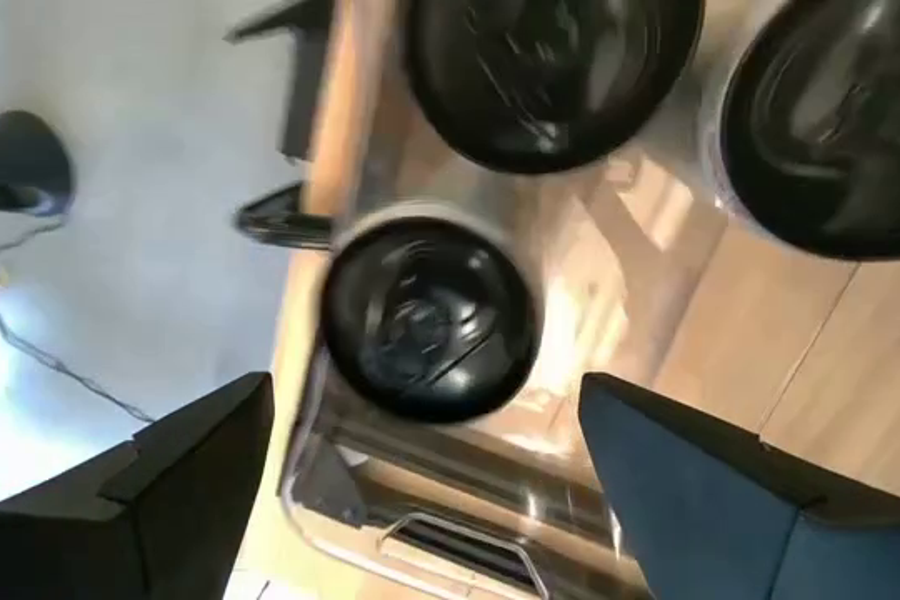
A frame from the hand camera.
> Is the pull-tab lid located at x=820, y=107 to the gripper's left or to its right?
right
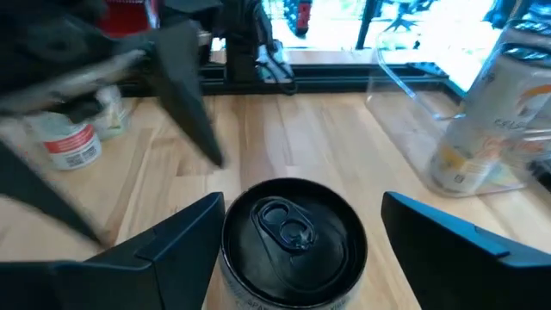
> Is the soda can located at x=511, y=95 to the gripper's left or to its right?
right
